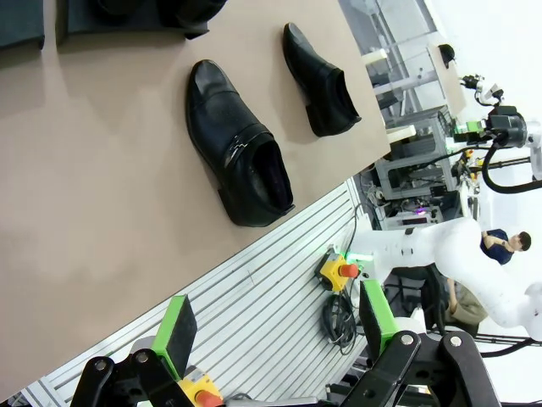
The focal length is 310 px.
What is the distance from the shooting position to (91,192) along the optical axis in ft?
1.10

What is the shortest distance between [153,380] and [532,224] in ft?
13.83

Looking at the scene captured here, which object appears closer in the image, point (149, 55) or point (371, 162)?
point (149, 55)

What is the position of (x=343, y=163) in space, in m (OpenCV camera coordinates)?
(0.174, -0.111, 0.732)

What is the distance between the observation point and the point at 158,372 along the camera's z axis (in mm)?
90

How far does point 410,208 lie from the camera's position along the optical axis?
285.2cm

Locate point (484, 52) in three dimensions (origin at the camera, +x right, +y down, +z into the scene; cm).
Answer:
(263.8, -194.2, 281.3)

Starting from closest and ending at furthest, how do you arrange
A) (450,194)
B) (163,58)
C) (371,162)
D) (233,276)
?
(163,58)
(233,276)
(371,162)
(450,194)

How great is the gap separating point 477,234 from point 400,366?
807mm

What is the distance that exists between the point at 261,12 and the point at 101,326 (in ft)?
2.15

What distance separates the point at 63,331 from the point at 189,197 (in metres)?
0.26

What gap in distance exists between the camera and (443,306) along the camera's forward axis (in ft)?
7.46

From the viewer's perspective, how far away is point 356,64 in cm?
85.4

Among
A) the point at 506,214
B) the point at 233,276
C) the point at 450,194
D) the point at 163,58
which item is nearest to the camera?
the point at 163,58

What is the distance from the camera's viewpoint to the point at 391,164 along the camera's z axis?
263.4cm

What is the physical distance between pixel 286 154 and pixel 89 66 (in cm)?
38.6

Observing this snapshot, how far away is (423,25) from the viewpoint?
10.194 feet

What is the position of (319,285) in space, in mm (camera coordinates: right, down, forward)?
(134, 214, 844)

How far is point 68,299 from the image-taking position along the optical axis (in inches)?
11.85

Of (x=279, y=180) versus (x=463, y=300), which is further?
(x=463, y=300)

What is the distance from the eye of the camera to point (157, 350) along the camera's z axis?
0.10 meters

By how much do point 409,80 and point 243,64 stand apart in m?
2.34

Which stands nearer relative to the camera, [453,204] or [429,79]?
[429,79]
